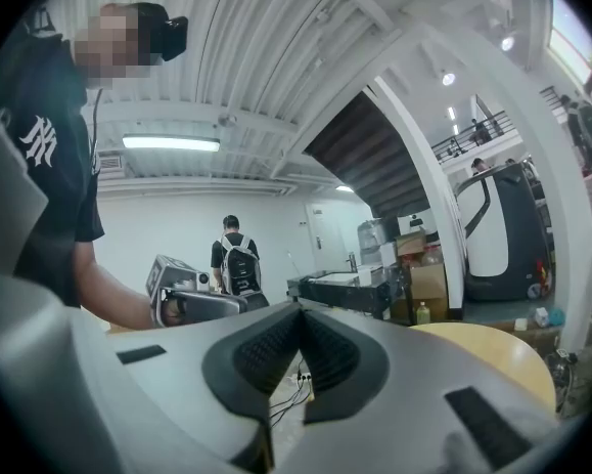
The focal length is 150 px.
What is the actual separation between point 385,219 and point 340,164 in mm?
1162

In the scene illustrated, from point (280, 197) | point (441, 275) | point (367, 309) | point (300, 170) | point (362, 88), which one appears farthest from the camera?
point (280, 197)

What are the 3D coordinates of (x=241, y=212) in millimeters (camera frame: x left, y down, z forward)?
(1072, -477, 2943)

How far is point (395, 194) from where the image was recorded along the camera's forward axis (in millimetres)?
2465

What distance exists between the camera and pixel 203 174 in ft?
8.341

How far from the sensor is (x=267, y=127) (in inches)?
65.10

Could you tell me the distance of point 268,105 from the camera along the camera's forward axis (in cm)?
149.6

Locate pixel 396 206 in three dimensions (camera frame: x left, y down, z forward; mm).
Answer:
(-1979, -588, 2686)

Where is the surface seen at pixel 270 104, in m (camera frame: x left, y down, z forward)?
(0.320, -1.581, 1.487)

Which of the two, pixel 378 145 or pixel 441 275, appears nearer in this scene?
pixel 441 275

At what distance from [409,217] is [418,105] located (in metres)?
3.477

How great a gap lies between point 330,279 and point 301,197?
284.5 cm

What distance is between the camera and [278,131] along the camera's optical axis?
69.07 inches

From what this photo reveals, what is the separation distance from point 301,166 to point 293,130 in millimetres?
1058

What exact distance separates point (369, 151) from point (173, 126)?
271.9 centimetres

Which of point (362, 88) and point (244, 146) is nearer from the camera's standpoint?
point (362, 88)

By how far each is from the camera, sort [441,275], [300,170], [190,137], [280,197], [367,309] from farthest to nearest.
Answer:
[280,197] → [300,170] → [190,137] → [441,275] → [367,309]

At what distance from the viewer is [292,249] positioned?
132.32 inches

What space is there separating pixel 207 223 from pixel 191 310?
9.325 feet

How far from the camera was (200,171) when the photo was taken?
7.976 ft

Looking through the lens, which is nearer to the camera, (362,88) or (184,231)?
(362,88)

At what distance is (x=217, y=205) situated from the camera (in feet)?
8.930

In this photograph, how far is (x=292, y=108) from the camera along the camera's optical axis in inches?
62.21
